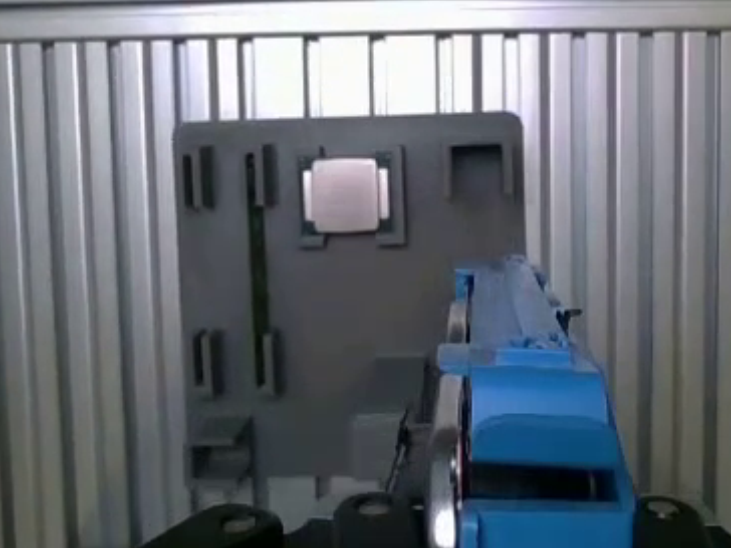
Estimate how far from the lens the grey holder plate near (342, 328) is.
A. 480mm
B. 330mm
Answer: A
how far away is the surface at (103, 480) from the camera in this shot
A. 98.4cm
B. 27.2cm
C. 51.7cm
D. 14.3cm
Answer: C
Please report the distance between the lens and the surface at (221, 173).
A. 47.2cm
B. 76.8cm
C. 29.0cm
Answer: A
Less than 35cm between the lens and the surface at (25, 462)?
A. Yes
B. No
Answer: B
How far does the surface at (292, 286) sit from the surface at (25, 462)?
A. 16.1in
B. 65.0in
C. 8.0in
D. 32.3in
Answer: C
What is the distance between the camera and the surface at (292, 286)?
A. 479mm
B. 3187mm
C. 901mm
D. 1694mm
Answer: A
